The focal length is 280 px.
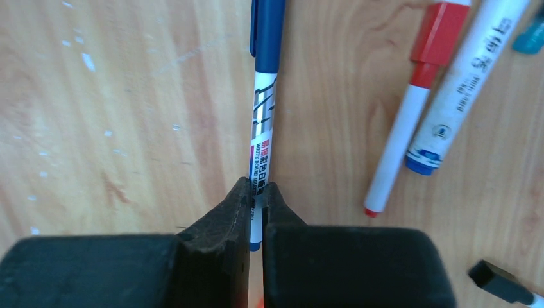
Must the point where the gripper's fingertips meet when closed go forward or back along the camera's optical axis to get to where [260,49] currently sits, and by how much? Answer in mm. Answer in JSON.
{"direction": "back", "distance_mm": 31}

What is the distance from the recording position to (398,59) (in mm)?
127

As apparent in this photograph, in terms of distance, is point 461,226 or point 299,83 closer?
point 299,83

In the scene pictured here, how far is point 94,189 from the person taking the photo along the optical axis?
0.17 m

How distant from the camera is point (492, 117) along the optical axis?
13.2 cm

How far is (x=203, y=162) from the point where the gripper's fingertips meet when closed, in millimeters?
34

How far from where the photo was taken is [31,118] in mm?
154

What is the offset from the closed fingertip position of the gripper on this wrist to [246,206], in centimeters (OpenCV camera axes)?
(-0.3, 0.2, -4.6)

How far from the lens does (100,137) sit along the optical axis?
0.507 ft

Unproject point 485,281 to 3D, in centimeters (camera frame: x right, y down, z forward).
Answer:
(12.3, 7.4, 15.5)

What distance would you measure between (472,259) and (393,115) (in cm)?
10.4

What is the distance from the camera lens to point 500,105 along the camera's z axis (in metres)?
0.13

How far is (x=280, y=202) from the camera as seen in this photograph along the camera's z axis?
108 millimetres

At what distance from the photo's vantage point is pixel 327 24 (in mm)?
125

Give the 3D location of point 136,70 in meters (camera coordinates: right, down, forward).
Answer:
(-0.068, -0.042, 0.139)

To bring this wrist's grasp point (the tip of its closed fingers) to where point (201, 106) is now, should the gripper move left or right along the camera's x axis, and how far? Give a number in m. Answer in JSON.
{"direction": "left", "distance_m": 0.030}

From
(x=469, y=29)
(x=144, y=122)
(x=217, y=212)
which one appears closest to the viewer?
(x=217, y=212)

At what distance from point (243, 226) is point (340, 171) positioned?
0.08 m

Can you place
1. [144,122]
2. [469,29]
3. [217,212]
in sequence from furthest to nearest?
[144,122], [469,29], [217,212]

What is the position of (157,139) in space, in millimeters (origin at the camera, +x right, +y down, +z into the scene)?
(-62, -7, 152)

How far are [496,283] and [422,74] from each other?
0.13m

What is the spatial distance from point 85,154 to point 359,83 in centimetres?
15.7

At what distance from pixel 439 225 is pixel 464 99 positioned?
0.08m

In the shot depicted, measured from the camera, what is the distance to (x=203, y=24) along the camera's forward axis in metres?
0.13

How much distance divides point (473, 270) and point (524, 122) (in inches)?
3.56

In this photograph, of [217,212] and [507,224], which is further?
[507,224]

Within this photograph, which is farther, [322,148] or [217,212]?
[322,148]
